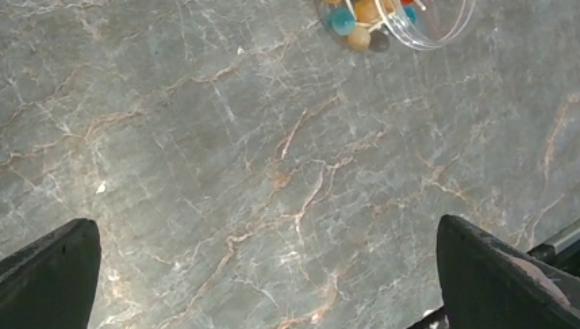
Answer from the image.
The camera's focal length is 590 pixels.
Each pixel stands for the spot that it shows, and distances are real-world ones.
range point 317,108 to point 143,79	11.3 cm
spatial distance point 265,203 to point 233,25	10.2 cm
Euclidean distance point 199,4 to point 322,241	16.0 cm
sensor-to-point 322,241 distance	36.5 cm
depth at point 265,203	33.6 cm
